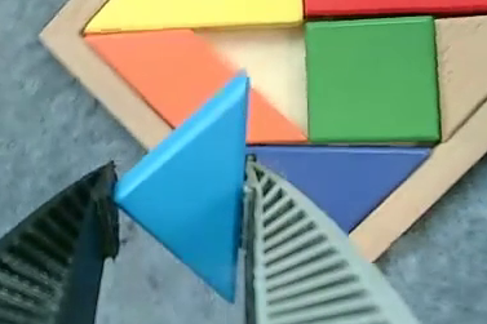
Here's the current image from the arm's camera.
The true width of the green square is 0.034m.
Of the light blue triangle located at (189,190) and the dark blue triangle located at (345,177), the one farther from the camera is the dark blue triangle.
The distance of the green square located at (371,79) from the light blue triangle located at (189,190) is about 0.075m.
